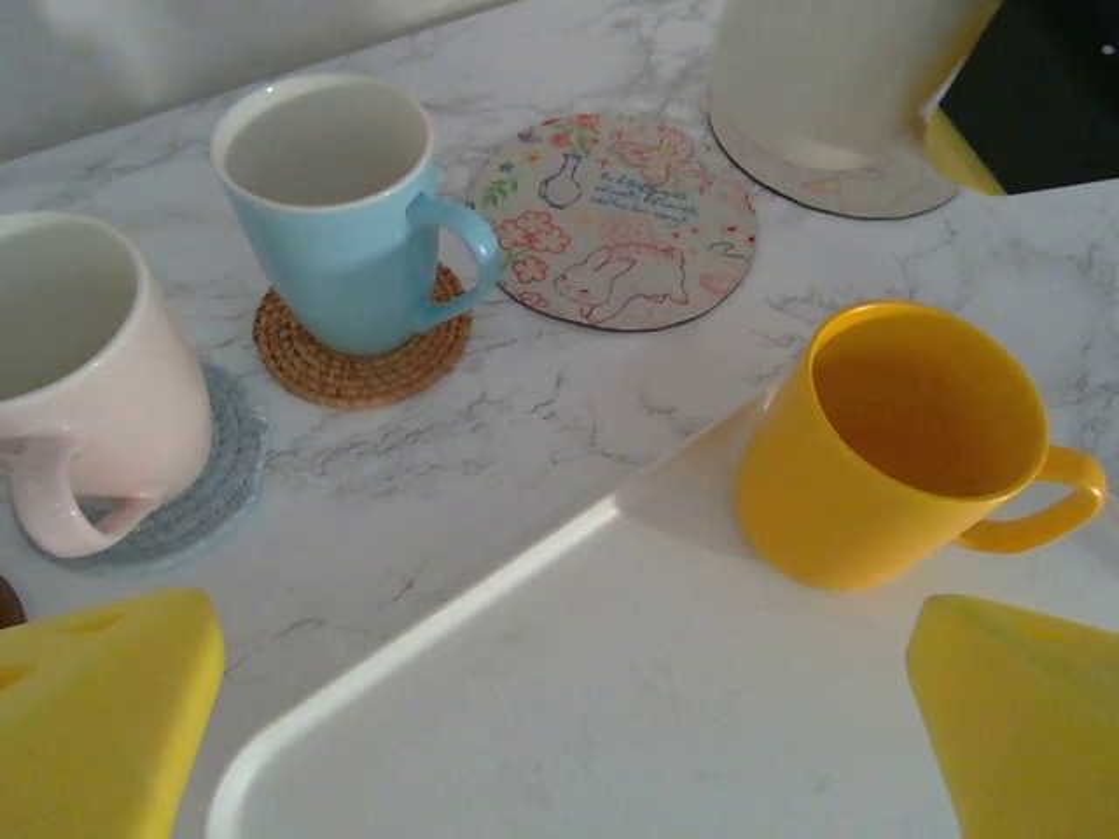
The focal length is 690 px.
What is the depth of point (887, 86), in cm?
21.8
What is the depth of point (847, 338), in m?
0.25
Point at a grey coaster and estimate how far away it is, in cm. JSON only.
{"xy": [193, 499], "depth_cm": 29.1}
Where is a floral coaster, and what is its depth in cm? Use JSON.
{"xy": [621, 219], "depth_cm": 40.2}
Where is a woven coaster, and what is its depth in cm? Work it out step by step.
Location: (362, 380)
Edge pixels: (258, 344), (452, 367)
Size in the image = sqrt((452 - 258)**2 + (367 - 344)**2) = 195 px
Physical size ~ 9.7 cm
Distance from the camera = focal length * physical size / size in the image = 690 * 9.7 / 195 = 34.3 cm
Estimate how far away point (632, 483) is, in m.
0.30
